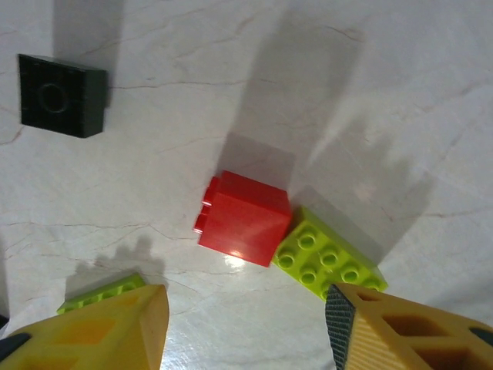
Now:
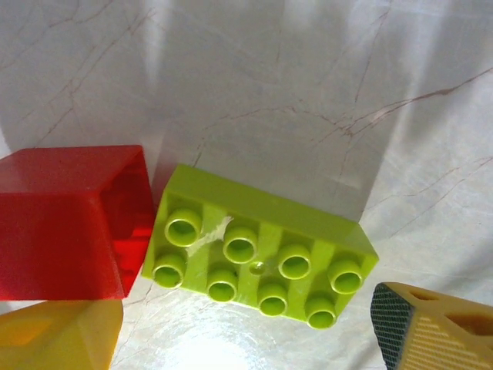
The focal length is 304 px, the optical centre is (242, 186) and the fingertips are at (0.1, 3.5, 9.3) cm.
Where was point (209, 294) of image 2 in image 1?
[300, 277]
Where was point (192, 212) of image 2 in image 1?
[313, 234]
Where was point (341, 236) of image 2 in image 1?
[371, 268]
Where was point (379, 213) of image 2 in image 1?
[390, 264]
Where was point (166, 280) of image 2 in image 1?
[283, 264]
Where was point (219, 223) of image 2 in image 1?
[322, 243]
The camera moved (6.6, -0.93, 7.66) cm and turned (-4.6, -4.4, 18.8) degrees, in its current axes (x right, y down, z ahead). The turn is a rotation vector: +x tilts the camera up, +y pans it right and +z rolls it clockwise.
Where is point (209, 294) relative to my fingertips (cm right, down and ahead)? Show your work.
Match in image 1: (300, 277)
Lens distortion: small
Corrected for the turn = (300, 277) rotated by (4.6, 4.4, -18.8) degrees = (346, 226)
Parallax in x = 346 − 209 = 137 px
Pixels from centre = 346 − 242 = 104 px
Depth = (focal length × move right − pixels from centre × move ahead) ÷ parallax = (304 × 6.6 − 104 × 7.66) ÷ 137 = (2006.4 − 796.64) ÷ 137 = 1209.76 ÷ 137 = 8.8 cm
Right of the camera = (x − centre x) × depth ÷ focal length = (209 − 242) × 8.8 ÷ 304 = -1.0 cm
Down from the camera = (y − centre y) × depth ÷ focal length = (294 − 186) × 8.8 ÷ 304 = 3.1 cm
Offset = (right, down, depth) − fingertips = (-1.0, 3.1, 8.8) − (0.1, 3.5, 9.3) = (-1.1, -0.4, -0.5) cm
Between the fingers? yes
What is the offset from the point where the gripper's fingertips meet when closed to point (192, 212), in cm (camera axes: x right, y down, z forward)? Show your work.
Match in image 1: (313, 234)
Lens distortion: small
Corrected for the turn = (313, 234) rotated by (4.6, 4.4, -18.8) degrees = (345, 181)
Parallax in x = 345 − 192 = 153 px
Pixels from centre = 345 − 242 = 103 px
Depth = (focal length × move right − pixels from centre × move ahead) ÷ parallax = (304 × 6.6 − 103 × 7.66) ÷ 153 = (2006.4 − 788.98) ÷ 153 = 1217.42 ÷ 153 = 8.0 cm
Right of the camera = (x − centre x) × depth ÷ focal length = (192 − 242) × 8.0 ÷ 304 = -1.3 cm
Down from the camera = (y − centre y) × depth ÷ focal length = (212 − 186) × 8.0 ÷ 304 = 0.7 cm
Offset = (right, down, depth) − fingertips = (-1.3, 0.7, 8.0) − (0.1, 3.5, 9.3) = (-1.4, -2.8, -1.3) cm
Between the fingers? no
